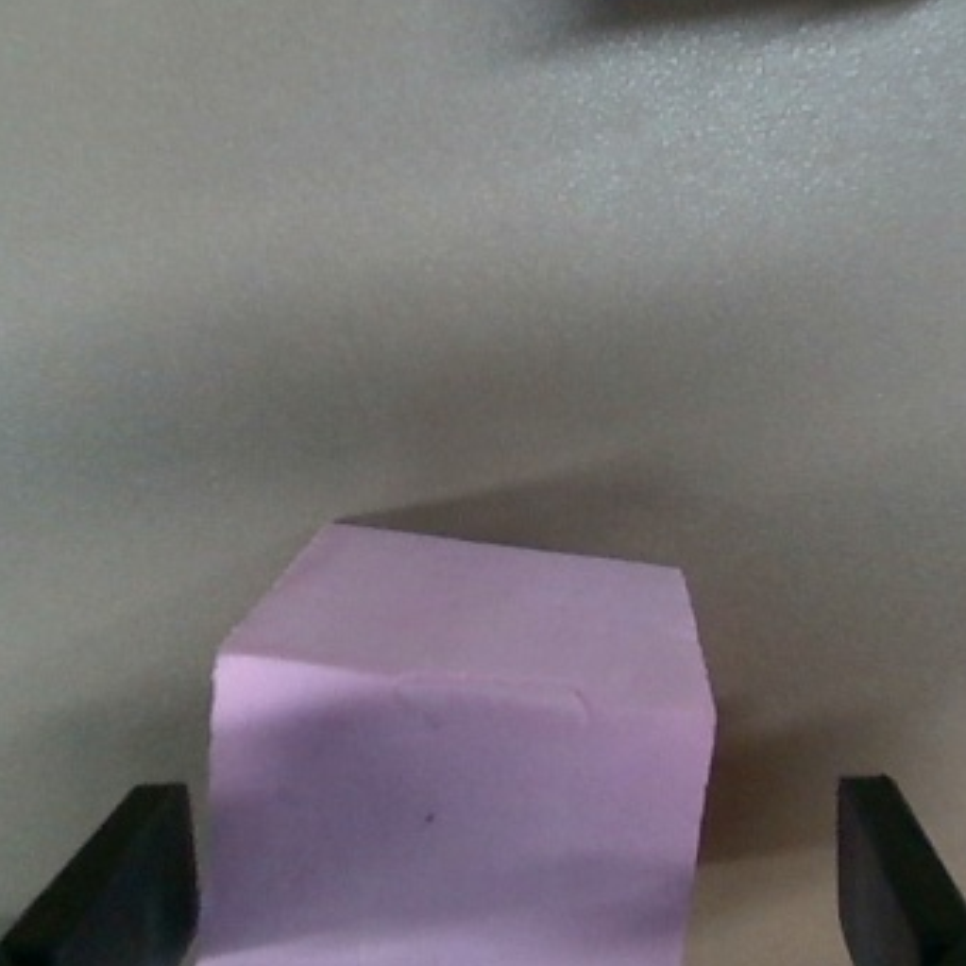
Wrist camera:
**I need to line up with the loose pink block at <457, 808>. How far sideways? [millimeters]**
To line the gripper up with the loose pink block at <457, 808>, it needs to move 6 millimetres left.

